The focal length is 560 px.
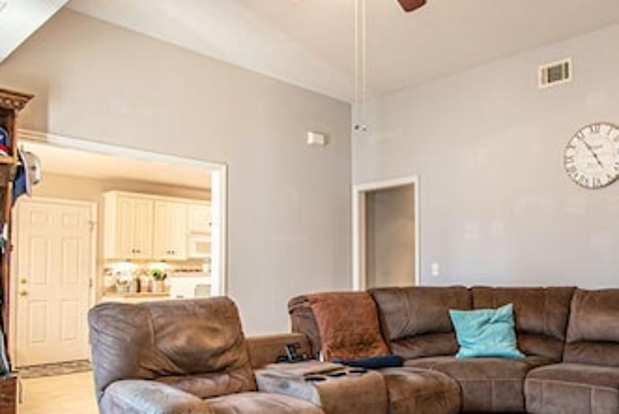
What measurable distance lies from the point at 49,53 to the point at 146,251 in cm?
410

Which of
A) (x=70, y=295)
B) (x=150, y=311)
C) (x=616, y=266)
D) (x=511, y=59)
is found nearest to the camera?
(x=150, y=311)

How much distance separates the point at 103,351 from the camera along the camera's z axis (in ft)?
10.0

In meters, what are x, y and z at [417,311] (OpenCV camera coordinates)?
(0.87, 0.83, 4.34)

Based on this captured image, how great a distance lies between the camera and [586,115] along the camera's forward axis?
14.2 ft

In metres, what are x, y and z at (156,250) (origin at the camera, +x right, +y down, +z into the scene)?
(-2.05, 0.63, 8.23)

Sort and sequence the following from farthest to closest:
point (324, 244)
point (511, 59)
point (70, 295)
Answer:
point (70, 295) > point (324, 244) > point (511, 59)

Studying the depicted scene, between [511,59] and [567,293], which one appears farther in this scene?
[511,59]

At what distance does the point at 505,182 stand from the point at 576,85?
1.00m

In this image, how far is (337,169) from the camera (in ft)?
20.1

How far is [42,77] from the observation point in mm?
4363

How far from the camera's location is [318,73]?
224 inches

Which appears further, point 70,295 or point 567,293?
point 70,295

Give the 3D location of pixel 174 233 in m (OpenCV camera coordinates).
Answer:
(-1.85, 0.40, 8.45)

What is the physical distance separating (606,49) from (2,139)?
432cm

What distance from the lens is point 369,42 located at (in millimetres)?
4994

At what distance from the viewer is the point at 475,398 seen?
356cm

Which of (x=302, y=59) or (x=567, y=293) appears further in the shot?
(x=302, y=59)

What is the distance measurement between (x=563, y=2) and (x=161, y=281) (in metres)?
6.27

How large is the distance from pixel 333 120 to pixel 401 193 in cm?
144

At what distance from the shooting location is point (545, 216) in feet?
14.8

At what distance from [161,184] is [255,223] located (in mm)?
3456

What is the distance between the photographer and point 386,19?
4.56 metres
